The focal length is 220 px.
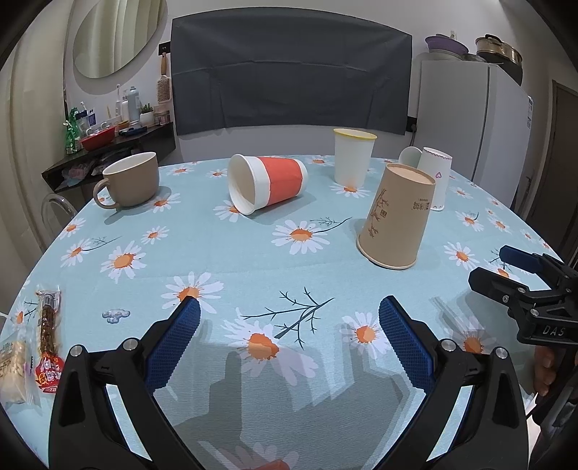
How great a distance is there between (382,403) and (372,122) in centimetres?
114.8

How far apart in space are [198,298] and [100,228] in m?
0.226

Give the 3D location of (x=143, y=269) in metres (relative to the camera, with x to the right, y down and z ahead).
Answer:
(-0.145, 0.033, 0.188)

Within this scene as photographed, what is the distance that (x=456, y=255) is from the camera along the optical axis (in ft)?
0.714

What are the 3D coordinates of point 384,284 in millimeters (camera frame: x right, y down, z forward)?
(87, 44, 185)

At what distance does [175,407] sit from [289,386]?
0.245ft

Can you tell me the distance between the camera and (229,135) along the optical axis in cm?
91.6

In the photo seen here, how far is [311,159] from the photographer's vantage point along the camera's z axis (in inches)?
19.04

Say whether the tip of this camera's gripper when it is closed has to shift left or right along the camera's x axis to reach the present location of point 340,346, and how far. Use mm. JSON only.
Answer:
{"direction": "right", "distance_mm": 37}

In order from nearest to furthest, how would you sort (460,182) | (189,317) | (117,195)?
1. (189,317)
2. (117,195)
3. (460,182)

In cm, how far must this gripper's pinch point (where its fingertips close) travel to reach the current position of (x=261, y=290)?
5.4

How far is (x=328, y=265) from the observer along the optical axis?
0.672 feet

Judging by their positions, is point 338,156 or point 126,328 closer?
point 126,328

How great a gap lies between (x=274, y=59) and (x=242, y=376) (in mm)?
1043

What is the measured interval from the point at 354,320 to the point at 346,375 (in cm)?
4.6

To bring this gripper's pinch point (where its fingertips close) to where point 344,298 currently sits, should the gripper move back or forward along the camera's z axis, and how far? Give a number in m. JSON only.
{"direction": "forward", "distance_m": 0.042}

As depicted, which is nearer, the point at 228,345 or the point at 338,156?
the point at 228,345

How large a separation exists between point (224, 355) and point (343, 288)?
0.109 meters

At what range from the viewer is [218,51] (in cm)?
67.3

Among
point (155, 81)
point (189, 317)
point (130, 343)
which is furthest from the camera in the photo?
point (155, 81)

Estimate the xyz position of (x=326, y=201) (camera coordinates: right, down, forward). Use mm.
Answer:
(54, -49, 312)

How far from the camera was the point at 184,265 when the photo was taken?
196 millimetres

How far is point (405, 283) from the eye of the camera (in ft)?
0.603

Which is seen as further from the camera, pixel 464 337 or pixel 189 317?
pixel 464 337

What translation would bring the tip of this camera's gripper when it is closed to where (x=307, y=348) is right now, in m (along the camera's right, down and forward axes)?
(0.013, 0.041, 0.006)

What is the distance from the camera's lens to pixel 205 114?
2.759 ft

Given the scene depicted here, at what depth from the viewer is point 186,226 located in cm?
25.1
